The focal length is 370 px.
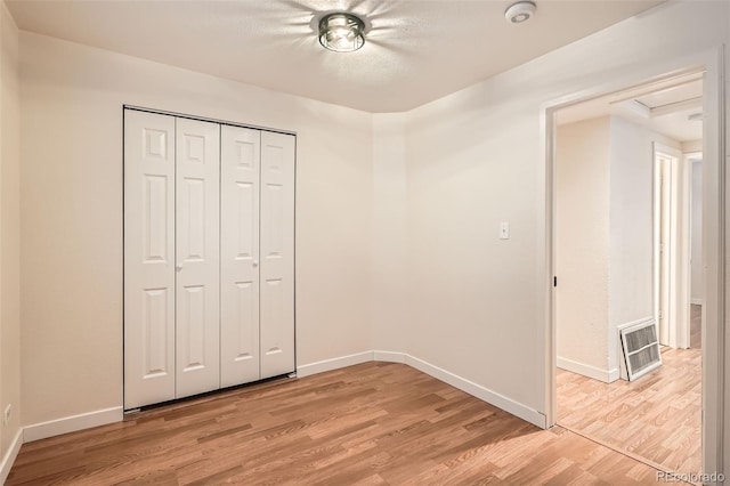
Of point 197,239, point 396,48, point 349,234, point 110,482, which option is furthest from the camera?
point 349,234

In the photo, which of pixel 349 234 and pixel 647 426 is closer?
pixel 647 426

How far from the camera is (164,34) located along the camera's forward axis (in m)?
2.26

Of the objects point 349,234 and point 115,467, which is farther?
point 349,234

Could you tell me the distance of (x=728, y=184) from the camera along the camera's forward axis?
1710 millimetres

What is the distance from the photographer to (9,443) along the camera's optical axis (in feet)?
6.74

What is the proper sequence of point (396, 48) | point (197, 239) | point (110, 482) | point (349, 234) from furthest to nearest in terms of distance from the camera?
point (349, 234) > point (197, 239) > point (396, 48) > point (110, 482)

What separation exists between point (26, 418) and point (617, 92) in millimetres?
4038

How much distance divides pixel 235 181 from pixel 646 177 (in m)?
3.90

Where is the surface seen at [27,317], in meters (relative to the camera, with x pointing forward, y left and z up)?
(2.28, 2.07, -0.46)

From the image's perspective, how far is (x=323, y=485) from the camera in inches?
75.8

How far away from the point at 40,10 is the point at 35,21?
0.16 m

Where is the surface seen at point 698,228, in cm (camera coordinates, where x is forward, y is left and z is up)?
(659, -593, 25)

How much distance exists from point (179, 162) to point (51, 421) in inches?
73.9

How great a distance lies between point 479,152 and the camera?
2.94m

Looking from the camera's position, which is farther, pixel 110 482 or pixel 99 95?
pixel 99 95

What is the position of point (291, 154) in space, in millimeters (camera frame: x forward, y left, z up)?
(3271, 649, 780)

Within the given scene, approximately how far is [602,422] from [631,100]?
2.53 metres

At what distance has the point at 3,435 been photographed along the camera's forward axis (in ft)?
6.45

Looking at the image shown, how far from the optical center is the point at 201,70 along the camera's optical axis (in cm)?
278

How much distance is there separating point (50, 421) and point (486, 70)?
3763 mm

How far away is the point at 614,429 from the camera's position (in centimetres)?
246

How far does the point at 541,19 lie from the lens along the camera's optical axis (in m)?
2.06
